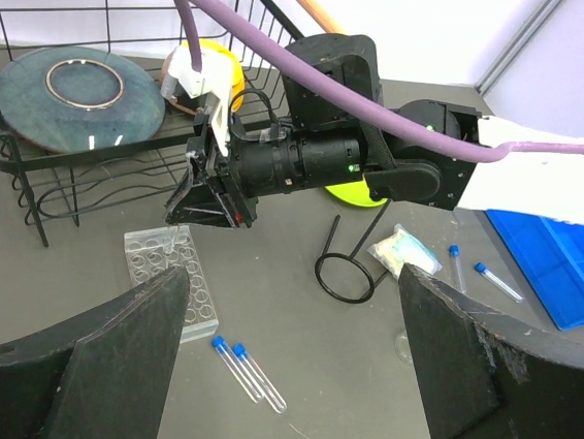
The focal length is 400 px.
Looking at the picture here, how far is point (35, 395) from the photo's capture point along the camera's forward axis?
0.06 m

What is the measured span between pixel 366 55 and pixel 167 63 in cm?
42.8

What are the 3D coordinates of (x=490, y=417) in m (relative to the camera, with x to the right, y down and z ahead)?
(0.039, 0.039, 0.079)

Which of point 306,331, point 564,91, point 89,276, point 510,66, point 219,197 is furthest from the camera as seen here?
point 510,66

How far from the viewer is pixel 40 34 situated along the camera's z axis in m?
0.62

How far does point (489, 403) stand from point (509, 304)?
640mm

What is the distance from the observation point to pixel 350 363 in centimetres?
49.3

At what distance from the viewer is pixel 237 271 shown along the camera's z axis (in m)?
0.52

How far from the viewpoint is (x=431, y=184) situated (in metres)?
0.30

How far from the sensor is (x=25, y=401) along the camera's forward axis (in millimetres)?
60

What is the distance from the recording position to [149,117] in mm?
561

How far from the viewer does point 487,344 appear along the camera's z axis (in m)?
0.08

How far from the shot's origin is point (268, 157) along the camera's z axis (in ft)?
1.11

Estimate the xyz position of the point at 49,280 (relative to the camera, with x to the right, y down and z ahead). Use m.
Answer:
(-0.267, 0.067, 0.438)

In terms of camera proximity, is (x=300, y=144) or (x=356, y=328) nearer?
(x=300, y=144)

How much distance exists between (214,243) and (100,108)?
229mm

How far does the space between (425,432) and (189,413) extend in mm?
276

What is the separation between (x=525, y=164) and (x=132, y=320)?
285 mm

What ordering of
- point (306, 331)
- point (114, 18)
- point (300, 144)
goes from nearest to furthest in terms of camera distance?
1. point (300, 144)
2. point (306, 331)
3. point (114, 18)

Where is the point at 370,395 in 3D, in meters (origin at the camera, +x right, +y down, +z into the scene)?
(0.094, 0.210, 0.478)

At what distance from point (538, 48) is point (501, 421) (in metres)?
1.11

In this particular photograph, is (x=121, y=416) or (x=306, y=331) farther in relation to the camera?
(x=306, y=331)
